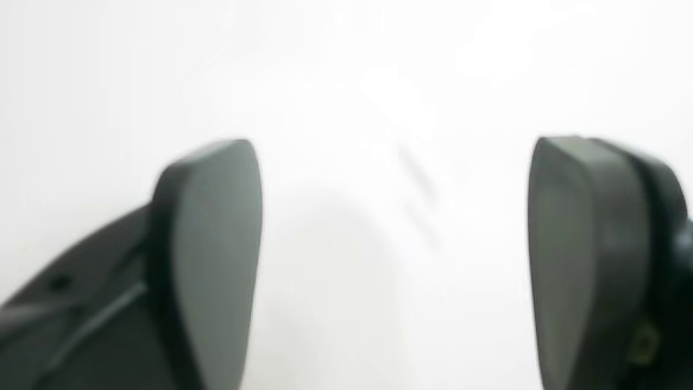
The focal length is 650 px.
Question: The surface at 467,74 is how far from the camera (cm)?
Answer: 18.8 cm from the camera.

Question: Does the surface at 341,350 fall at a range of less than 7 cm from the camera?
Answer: Nope.

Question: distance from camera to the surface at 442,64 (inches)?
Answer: That's 7.5 in.

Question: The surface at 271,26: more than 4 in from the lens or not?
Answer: Yep.

